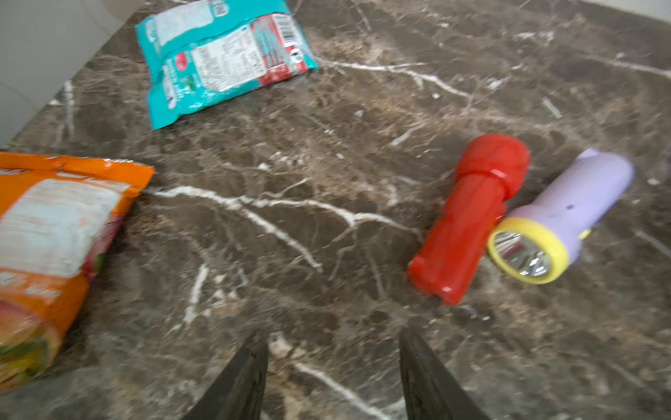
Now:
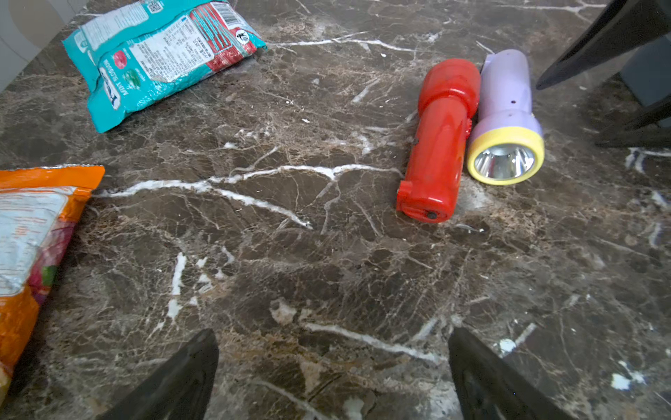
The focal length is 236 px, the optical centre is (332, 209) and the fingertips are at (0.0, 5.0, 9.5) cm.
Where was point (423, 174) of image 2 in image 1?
[439, 255]
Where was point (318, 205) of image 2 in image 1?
[332, 250]
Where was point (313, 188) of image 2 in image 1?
[331, 230]
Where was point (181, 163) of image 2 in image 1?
[218, 175]
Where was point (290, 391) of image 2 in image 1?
[272, 418]
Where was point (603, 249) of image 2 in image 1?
[611, 375]
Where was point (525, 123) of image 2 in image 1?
[561, 231]
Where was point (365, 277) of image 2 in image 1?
[359, 334]
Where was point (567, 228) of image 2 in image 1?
[579, 341]
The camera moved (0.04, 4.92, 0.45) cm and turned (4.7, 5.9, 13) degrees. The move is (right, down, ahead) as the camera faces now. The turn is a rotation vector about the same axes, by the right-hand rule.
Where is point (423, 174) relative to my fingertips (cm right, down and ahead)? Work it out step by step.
In image 1: (439, 255)
Lens distortion: small
Without the rotation = (439, 255) rotated by (-4.7, -5.9, -13) degrees = (422, 251)
Shift in y = 251 - 174 = 77 px
Pixels from centre = 251 - 209 = 42 px
Depth = (focal length * move down - pixels from centre * move ahead) / shift = (236 * 4.92 - 42 * 0.45) / 77 = (1161.12 - 18.9) / 77 = 1142.22 / 77 = 14.8 cm
Right of the camera = (x - centre x) * depth / focal length = (423 - 332) * 14.8 / 236 = 5.7 cm
Down from the camera = (y - centre y) * depth / focal length = (174 - 209) * 14.8 / 236 = -2.2 cm
Offset = (right, down, depth) - fingertips = (5.7, -2.2, 14.8) - (0.0, 5.0, 9.5) = (5.7, -7.2, 5.3) cm
Between the fingers? no
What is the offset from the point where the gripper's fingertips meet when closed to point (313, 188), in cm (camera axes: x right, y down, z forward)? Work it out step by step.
In image 1: (331, 230)
Lens distortion: small
Without the rotation = (331, 230) rotated by (-4.7, -5.9, -13) degrees = (314, 252)
Shift in y = 252 - 188 = 64 px
Pixels from centre = 252 - 209 = 43 px
Depth = (focal length * move down - pixels from centre * move ahead) / shift = (236 * 4.92 - 43 * 0.45) / 64 = (1161.12 - 19.35) / 64 = 1141.77 / 64 = 17.8 cm
Right of the camera = (x - centre x) * depth / focal length = (313 - 332) * 17.8 / 236 = -1.4 cm
Down from the camera = (y - centre y) * depth / focal length = (188 - 209) * 17.8 / 236 = -1.6 cm
Offset = (right, down, depth) - fingertips = (-1.4, -1.6, 17.8) - (0.0, 5.0, 9.5) = (-1.4, -6.6, 8.3) cm
Between the fingers? no
